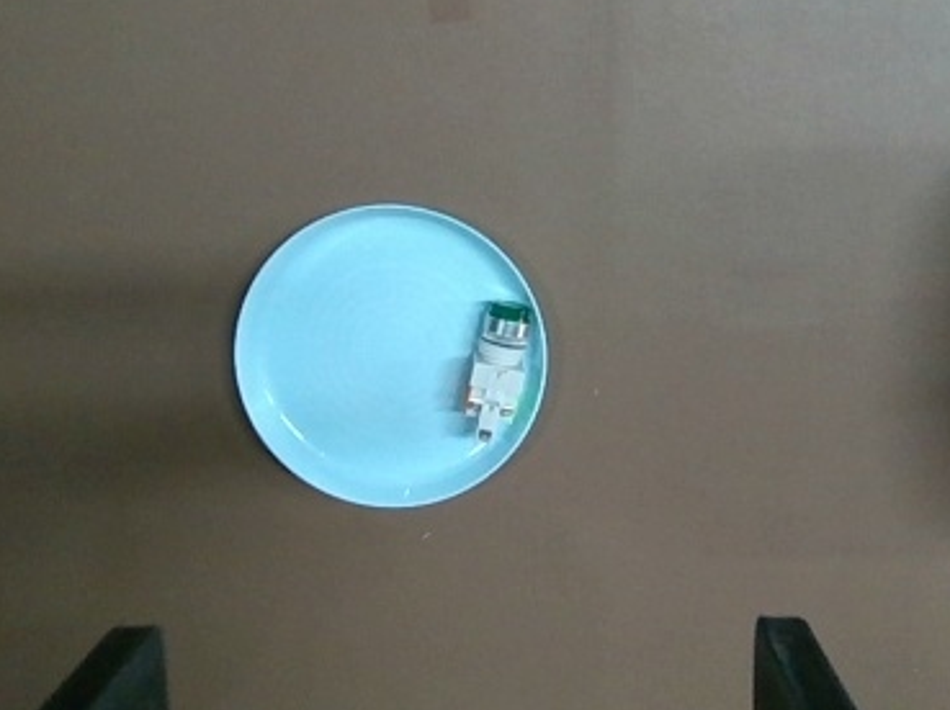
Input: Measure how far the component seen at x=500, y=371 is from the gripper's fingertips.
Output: 410 mm.
